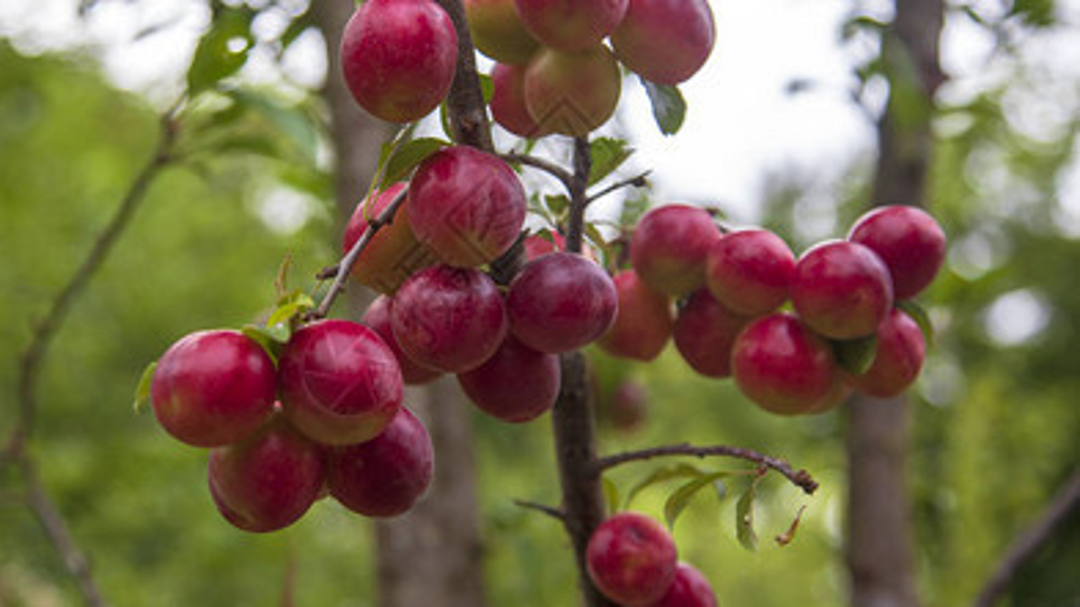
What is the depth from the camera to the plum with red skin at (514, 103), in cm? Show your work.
Opposite edges: (498, 63), (525, 138)
True size across the line of sight ~ 3.0 cm
Apparent size = sqrt((525 - 498)**2 + (138 - 63)**2) = 80 px
Focal length ~ 1050 px
Distance = focal length * true size / apparent size = 1050 * 3.0 / 80 = 39.4 cm
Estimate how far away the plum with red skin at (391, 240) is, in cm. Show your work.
Opposite edges: (362, 200), (396, 288)
True size across the line of sight ~ 3.2 cm
Apparent size = sqrt((396 - 362)**2 + (288 - 200)**2) = 94 px
Distance = focal length * true size / apparent size = 1050 * 3.2 / 94 = 35.7 cm
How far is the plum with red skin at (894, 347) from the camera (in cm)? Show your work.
Opposite edges: (908, 313), (862, 394)
True size across the line of sight ~ 3.6 cm
Apparent size = sqrt((908 - 862)**2 + (394 - 313)**2) = 93 px
Distance = focal length * true size / apparent size = 1050 * 3.6 / 93 = 40.6 cm
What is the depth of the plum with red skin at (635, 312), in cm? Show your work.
Opposite edges: (633, 269), (613, 356)
True size across the line of sight ~ 3.8 cm
Apparent size = sqrt((633 - 613)**2 + (356 - 269)**2) = 89 px
Distance = focal length * true size / apparent size = 1050 * 3.8 / 89 = 44.8 cm
